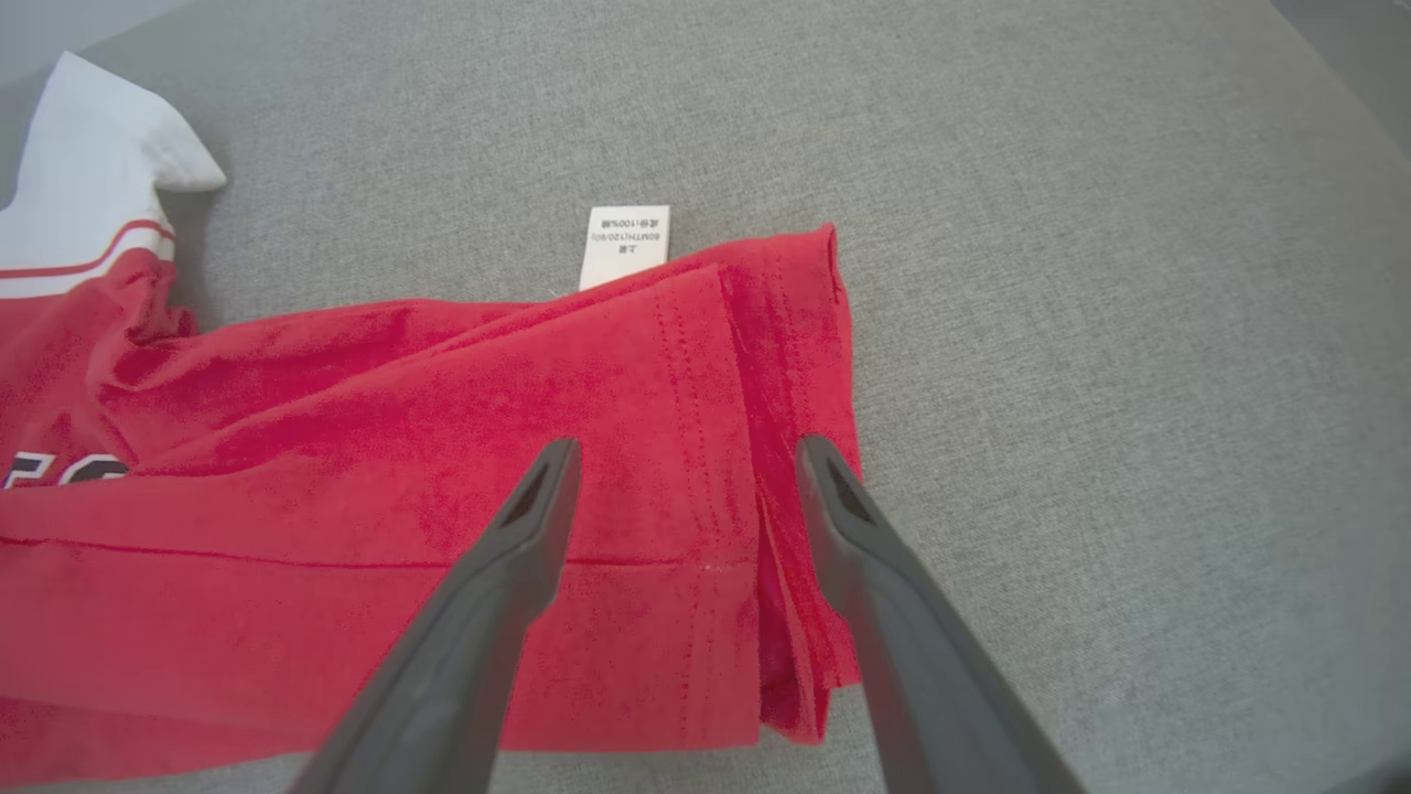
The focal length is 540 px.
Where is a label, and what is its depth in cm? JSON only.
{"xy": [625, 245], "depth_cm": 16.6}
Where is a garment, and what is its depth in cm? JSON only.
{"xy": [387, 441], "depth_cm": 15.4}
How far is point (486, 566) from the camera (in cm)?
7.6
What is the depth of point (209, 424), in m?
0.157
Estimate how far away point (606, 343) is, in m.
0.145
